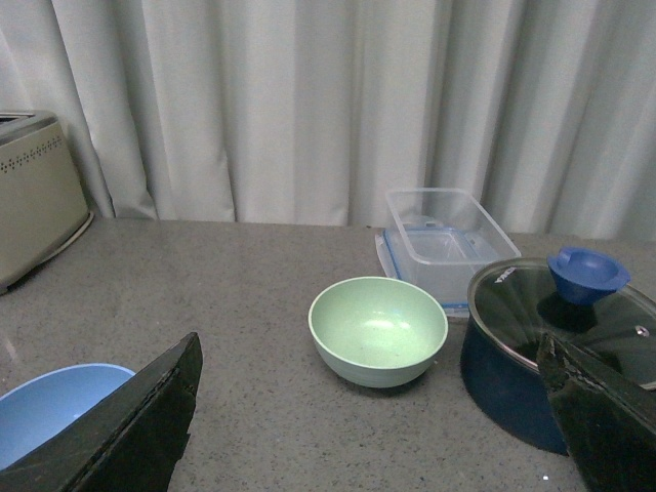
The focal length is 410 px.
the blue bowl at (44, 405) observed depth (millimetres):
337
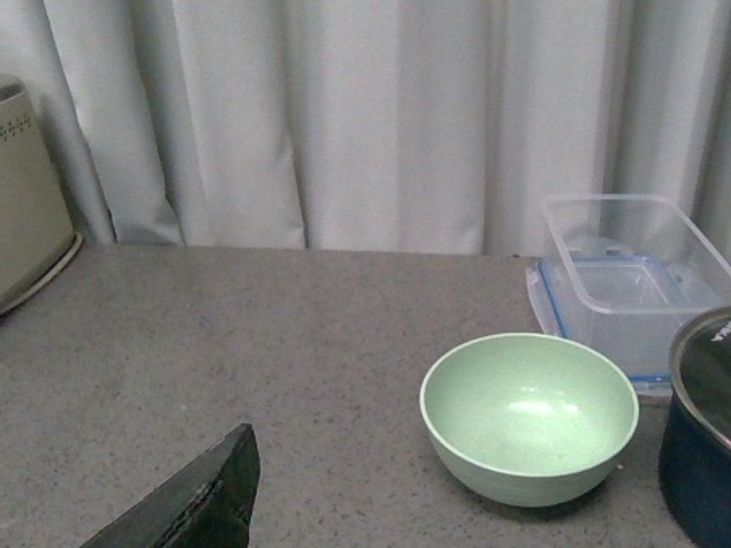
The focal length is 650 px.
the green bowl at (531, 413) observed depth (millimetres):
454
